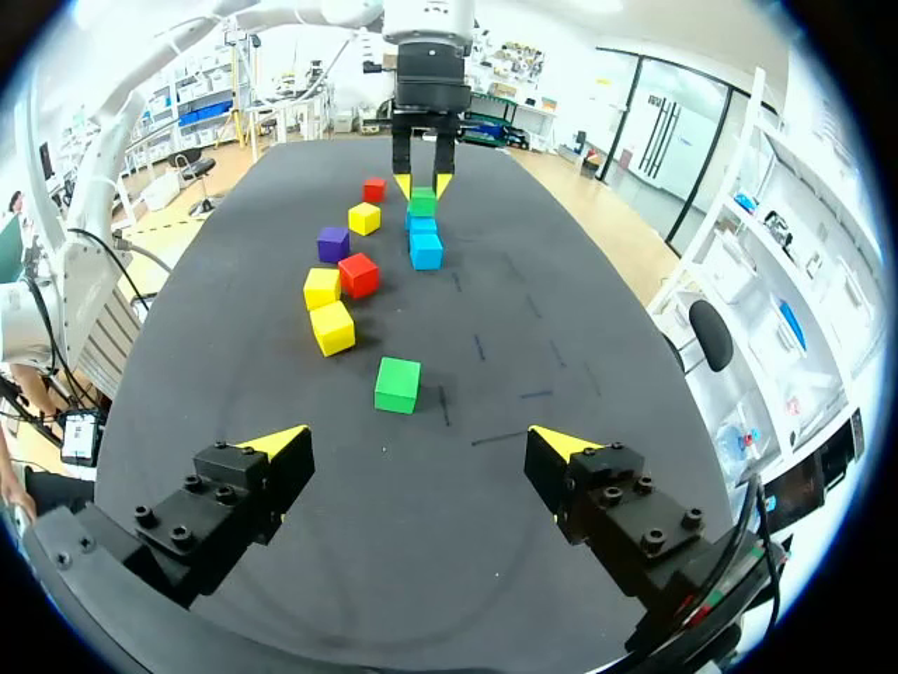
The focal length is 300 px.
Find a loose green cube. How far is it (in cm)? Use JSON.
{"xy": [397, 384], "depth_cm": 20.7}
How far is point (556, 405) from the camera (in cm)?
24.6
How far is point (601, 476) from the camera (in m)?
0.06
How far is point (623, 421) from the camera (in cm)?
24.0
